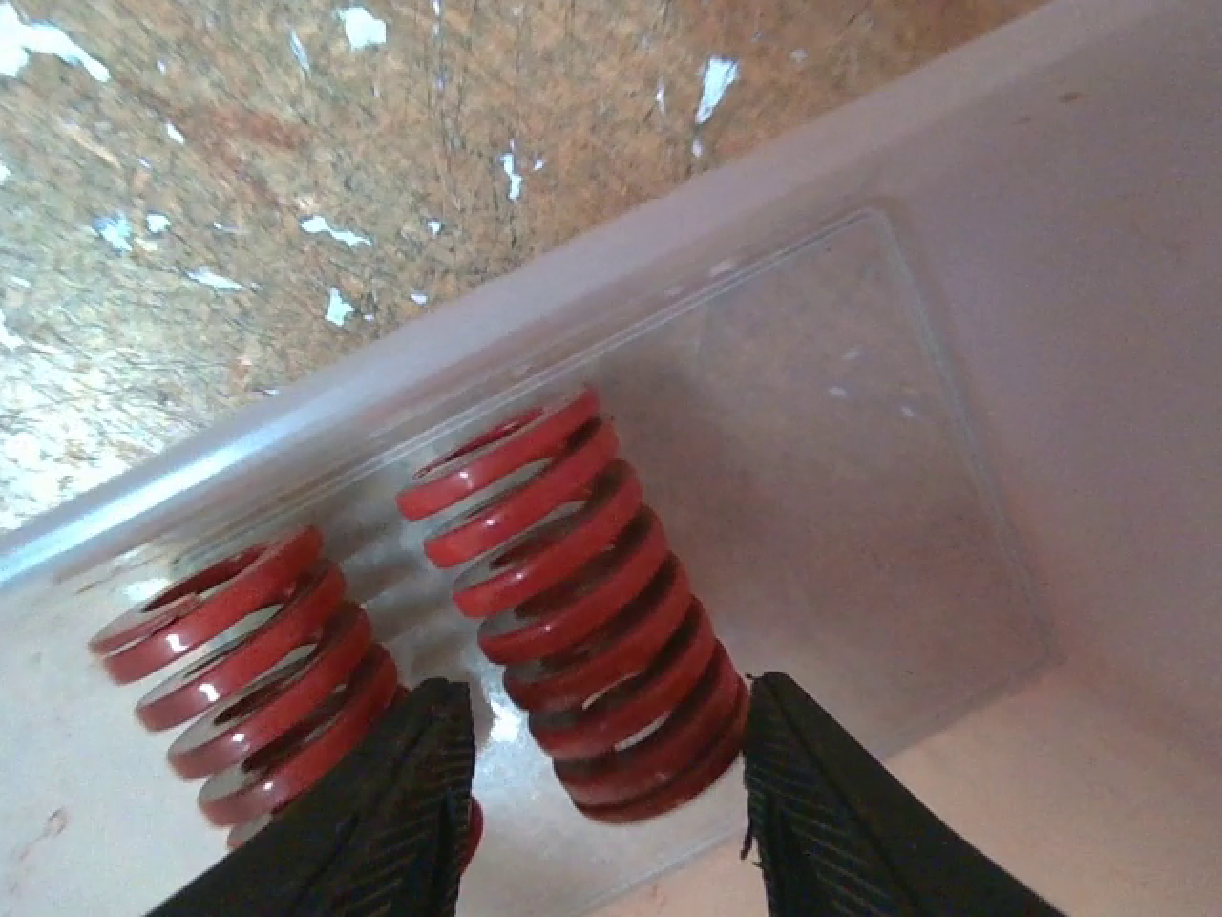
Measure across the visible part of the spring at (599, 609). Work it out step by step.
True span ≈ 2.6 cm
Endpoints: (499, 663), (680, 566)
Span in the image = √((680 − 499)² + (663 − 566)²) = 205 px
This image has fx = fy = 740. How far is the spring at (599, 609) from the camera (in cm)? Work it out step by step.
Distance = focal length × true span / span in the image = 740 × 2.6 / 205 = 9.4 cm
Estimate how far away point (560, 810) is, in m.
0.129
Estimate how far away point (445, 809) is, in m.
0.082
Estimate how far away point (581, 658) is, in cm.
9.1
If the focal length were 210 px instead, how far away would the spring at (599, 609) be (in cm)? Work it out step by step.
Distance = focal length × true span / span in the image = 210 × 2.6 / 205 = 2.7 cm
